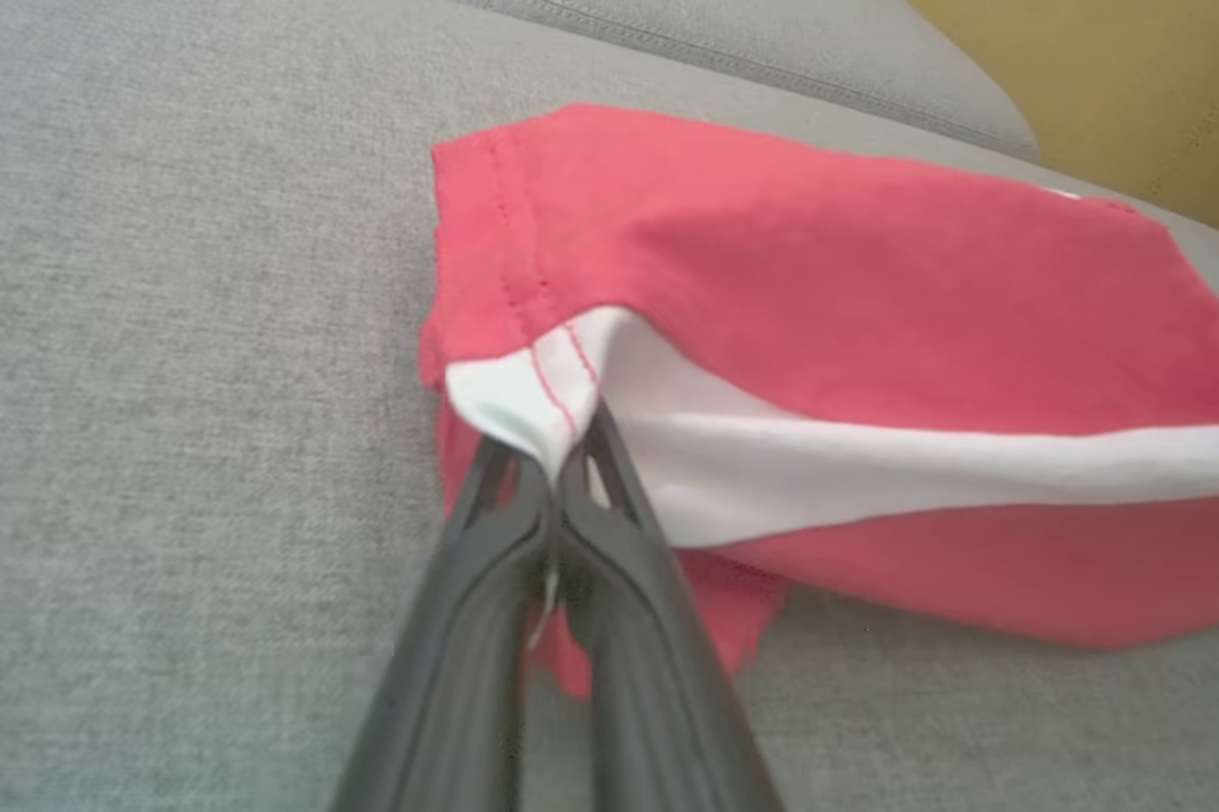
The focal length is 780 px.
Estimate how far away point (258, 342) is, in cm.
14.2
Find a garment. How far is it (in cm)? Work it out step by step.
Pixel: (909, 394)
Edges: (943, 616), (1023, 183)
Size in the image = √((1023 − 943)² + (616 − 183)²) = 440 px
Actual size ≈ 8.4 cm
Distance from the camera = focal length × actual size / size in the image = 780 × 8.4 / 440 = 14.9 cm
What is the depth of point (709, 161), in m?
0.149
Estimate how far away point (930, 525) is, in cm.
12.7
